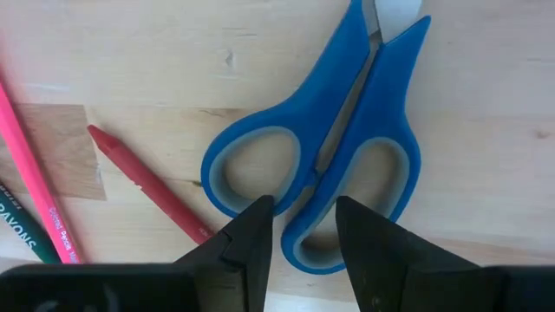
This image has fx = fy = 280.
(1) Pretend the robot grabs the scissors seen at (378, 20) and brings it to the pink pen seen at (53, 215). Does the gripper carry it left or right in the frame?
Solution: left
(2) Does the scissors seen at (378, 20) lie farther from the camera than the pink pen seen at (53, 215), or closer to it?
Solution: closer
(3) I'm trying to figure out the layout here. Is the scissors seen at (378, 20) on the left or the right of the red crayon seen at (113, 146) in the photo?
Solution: right
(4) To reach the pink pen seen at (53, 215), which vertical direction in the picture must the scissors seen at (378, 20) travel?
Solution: down
